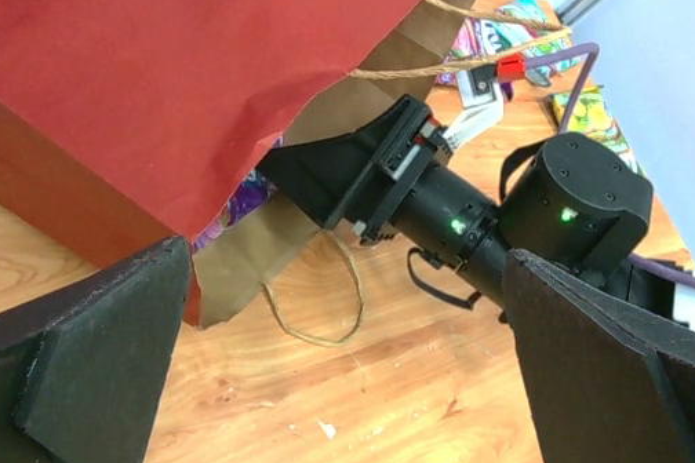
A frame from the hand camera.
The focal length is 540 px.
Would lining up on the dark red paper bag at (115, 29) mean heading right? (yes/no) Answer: No.
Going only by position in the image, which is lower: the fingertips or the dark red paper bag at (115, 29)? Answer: The fingertips.
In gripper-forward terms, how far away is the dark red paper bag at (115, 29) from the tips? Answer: Approximately 146 millimetres.
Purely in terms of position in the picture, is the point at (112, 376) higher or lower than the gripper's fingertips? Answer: Lower.
